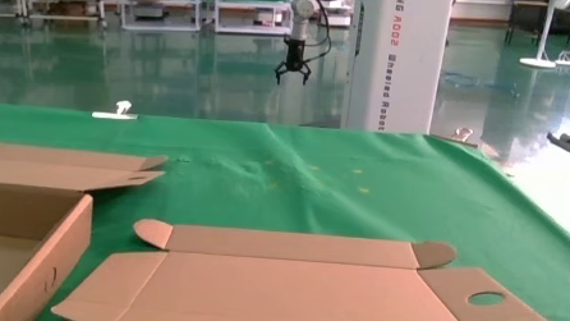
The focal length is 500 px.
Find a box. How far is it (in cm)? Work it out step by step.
Position in the image: (295, 311)
Edge pixels: (64, 317), (515, 297)
Size in pixels = √((515 - 64)² + (317 - 297)²) = 451 px
Physical size ≈ 36.1 cm
Distance from the camera = focal length × physical size / size in pixels = 500 × 36.1 / 451 = 40.0 cm
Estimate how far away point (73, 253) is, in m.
0.477
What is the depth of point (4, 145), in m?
0.770
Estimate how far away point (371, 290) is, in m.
0.432
